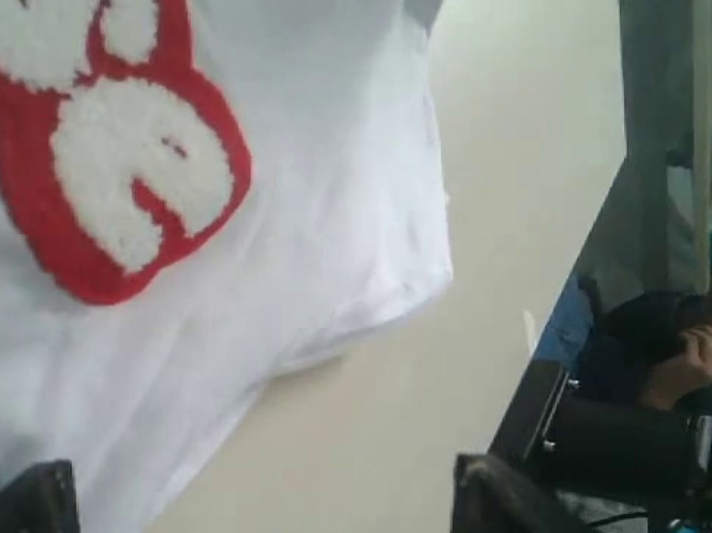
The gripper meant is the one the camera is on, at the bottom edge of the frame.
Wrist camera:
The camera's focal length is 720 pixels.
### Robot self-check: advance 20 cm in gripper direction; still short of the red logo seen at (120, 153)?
No

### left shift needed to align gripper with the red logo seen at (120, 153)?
Yes

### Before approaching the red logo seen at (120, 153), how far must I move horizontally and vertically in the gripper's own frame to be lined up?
3.7 cm to the left / 4.7 cm up

